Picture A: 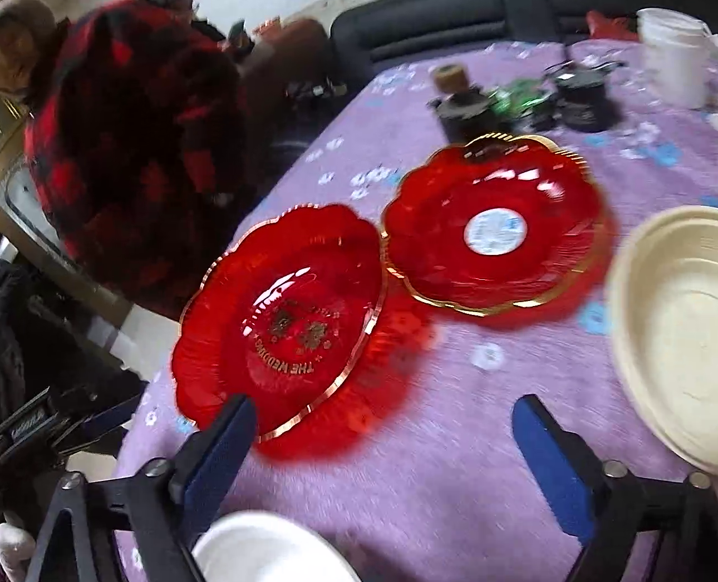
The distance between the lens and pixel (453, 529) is 5.6 in.
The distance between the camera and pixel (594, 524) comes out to 1.9 in.
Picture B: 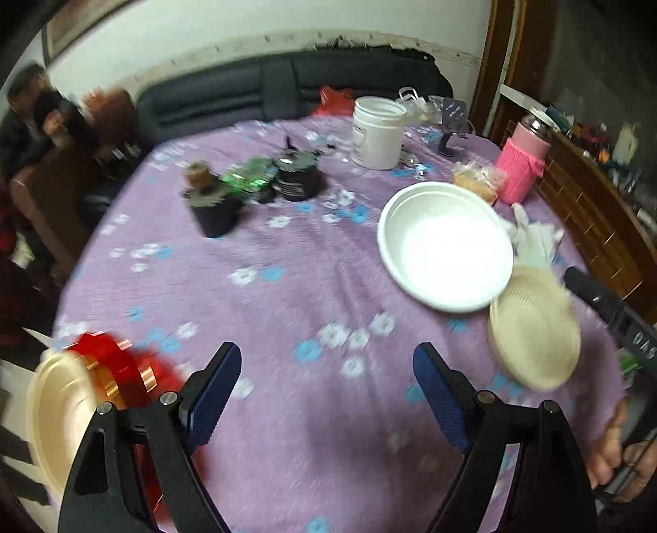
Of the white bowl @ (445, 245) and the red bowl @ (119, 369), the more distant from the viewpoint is the white bowl.
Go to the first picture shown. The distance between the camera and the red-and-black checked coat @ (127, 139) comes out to 16.0 in.
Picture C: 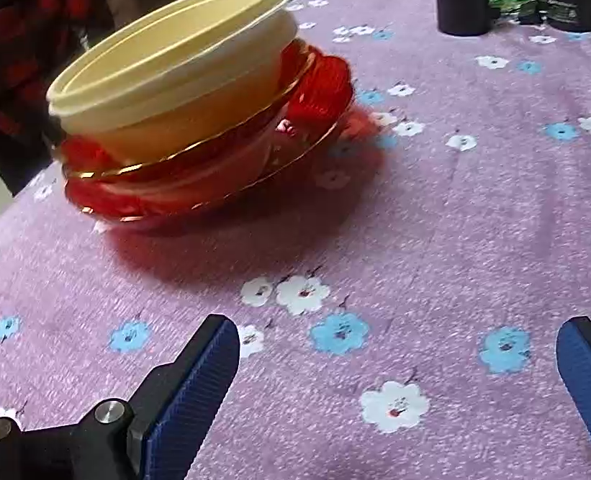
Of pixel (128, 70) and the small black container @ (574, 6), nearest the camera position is pixel (128, 70).
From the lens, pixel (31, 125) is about 34.7 in away.
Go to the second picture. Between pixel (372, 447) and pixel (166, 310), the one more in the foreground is pixel (372, 447).
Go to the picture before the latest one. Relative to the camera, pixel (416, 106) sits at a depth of 35.9 in.
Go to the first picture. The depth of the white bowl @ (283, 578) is 6.1 in.
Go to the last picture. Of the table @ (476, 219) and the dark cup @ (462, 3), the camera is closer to the table.
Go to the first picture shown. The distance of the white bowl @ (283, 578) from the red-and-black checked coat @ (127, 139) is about 22.9 in.
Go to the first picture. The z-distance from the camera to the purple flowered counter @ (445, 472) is 6.4 in.
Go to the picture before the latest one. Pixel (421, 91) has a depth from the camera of 41.4 in.
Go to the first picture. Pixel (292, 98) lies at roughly 52.7 in from the camera.
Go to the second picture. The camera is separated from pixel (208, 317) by 9.6 in.
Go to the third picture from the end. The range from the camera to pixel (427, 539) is 5.7 in.
